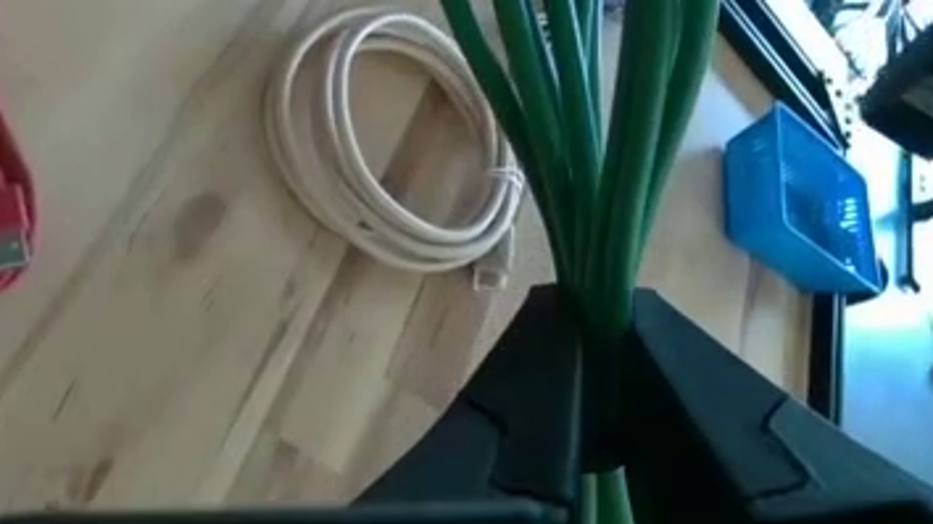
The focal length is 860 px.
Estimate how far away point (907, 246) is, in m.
3.28
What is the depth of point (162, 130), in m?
0.35
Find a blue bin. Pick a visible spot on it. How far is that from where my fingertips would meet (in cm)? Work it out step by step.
Where the fingertips would meet: pixel (605, 322), depth ≈ 10.9 cm
Blue bin: pixel (815, 256), depth ≈ 66.5 cm
Forward = object depth − fingertip depth = 66.5 − 10.9 = 55.6 cm
Right of the fingertips ≈ 21.8 cm
Down from the fingertips ≈ 4.4 cm
Straight-line distance = √(forward² + right² + down²) = √(55.6² + 21.8² + 4.4²) = 59.9 cm
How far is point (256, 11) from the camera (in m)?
0.41
